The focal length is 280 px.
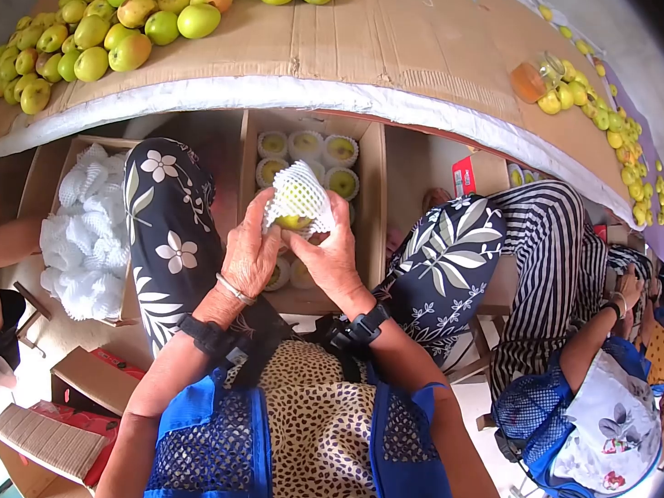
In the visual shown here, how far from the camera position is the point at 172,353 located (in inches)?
10.32

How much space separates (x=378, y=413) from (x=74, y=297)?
545 mm

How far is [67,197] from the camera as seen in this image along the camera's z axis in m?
0.373

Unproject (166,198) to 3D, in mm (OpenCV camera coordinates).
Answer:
(-178, -58, 264)

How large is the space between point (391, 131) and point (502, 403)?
0.798 metres

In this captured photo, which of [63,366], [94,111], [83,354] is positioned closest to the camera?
[94,111]

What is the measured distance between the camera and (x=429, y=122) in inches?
14.11

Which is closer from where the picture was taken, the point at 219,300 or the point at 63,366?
the point at 219,300

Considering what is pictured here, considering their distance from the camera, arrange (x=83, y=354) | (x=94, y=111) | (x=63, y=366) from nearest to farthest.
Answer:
(x=94, y=111) → (x=63, y=366) → (x=83, y=354)

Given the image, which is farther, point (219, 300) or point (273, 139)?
point (273, 139)

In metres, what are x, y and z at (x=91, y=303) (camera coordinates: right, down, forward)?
(-0.446, 0.098, 0.373)

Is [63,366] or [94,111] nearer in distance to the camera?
[94,111]

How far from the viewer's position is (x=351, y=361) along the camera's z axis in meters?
0.357

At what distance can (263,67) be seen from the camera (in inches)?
12.35

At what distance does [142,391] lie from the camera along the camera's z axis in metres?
0.238

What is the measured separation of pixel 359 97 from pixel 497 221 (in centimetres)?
25.3

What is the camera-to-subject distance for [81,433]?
0.914ft

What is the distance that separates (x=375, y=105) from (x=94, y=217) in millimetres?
541

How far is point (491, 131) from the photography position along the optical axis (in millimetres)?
368

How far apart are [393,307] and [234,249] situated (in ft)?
0.754

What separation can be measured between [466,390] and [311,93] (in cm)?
119.3

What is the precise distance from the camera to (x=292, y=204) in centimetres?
31.3

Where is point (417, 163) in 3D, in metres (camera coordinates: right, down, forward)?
(0.270, -0.266, 0.816)
